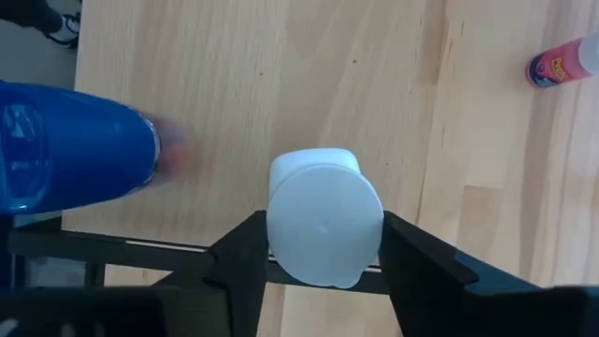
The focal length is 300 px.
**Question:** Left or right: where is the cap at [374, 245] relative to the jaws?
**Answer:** Right.

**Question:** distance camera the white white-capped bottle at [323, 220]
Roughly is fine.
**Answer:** 0.09 m.

